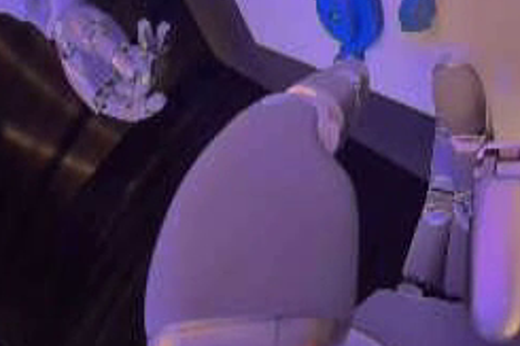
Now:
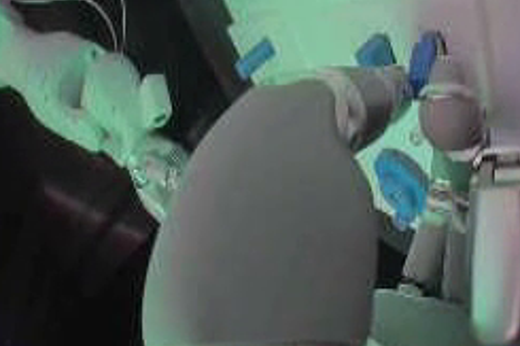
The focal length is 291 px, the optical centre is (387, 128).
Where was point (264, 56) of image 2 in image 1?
out of view
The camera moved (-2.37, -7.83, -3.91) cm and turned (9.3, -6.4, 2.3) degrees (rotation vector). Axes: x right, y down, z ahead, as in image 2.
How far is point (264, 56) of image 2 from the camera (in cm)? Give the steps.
In image 1: out of view, so can't triangulate
Depth ≈ 25.2 cm
